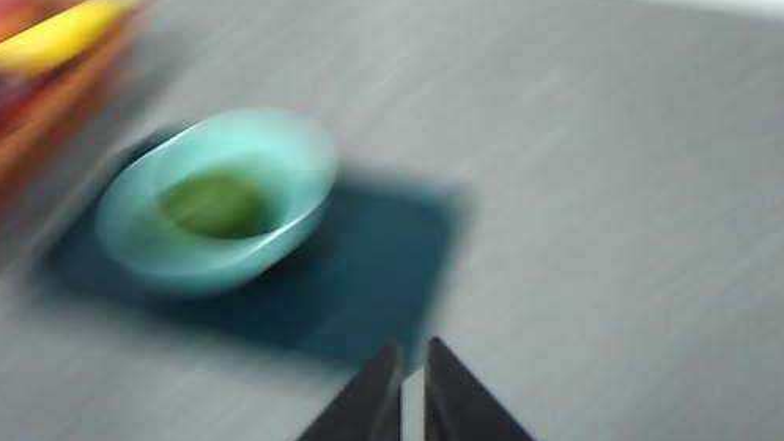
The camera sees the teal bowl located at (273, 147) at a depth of 48 cm.
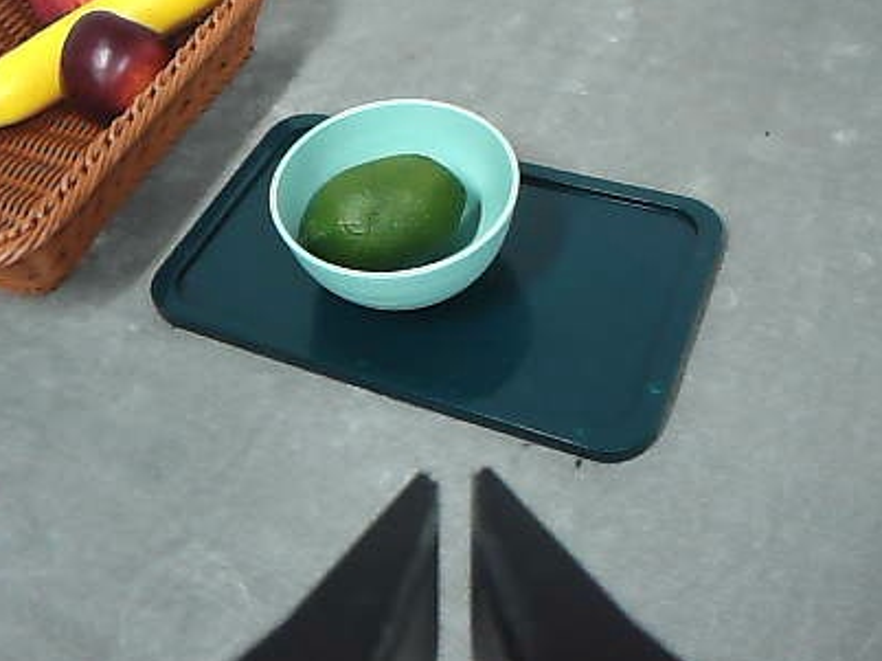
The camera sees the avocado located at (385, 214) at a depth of 47 cm.
